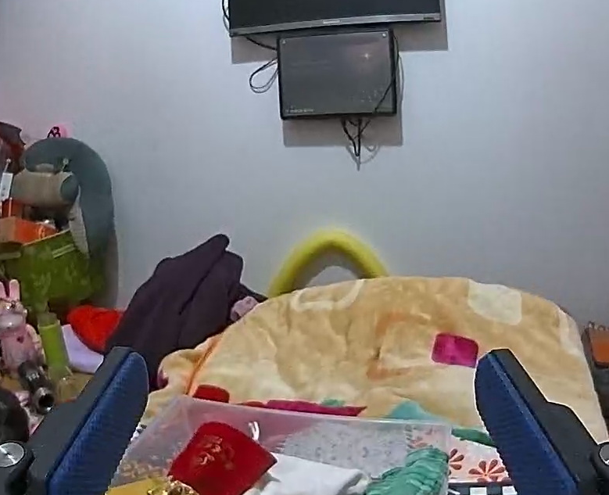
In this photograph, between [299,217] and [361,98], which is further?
[299,217]

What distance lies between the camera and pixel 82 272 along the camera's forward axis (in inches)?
70.27

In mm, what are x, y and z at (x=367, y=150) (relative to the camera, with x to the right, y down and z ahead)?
(216, -335, 1646)

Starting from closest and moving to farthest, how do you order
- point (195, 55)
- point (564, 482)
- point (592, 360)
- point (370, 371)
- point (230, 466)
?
point (564, 482) < point (230, 466) < point (370, 371) < point (592, 360) < point (195, 55)

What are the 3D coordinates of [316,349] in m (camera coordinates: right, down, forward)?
(0.022, 0.195, 0.907)

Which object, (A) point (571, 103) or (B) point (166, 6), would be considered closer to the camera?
(A) point (571, 103)

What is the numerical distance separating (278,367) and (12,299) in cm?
74.2

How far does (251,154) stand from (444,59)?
76.8 centimetres

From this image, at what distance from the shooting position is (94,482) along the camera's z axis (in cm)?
8.5

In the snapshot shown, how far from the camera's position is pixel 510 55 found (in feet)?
4.741

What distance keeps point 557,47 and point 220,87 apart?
1.222m

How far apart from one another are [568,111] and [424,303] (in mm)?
1032

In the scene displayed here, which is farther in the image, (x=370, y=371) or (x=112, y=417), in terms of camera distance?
(x=370, y=371)

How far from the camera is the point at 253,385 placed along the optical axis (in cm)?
82.3

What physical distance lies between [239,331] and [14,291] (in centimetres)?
65.4

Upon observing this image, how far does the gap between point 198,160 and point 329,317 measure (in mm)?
1058

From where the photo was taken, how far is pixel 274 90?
5.451ft

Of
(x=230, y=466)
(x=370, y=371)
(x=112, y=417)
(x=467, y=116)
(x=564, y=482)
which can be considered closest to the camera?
(x=564, y=482)

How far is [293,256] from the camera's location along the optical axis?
177.0cm

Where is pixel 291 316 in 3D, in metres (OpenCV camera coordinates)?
(-0.026, 0.141, 0.985)

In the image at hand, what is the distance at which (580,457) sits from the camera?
74 mm

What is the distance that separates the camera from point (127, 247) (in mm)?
1955

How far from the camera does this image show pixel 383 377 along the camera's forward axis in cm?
78.9
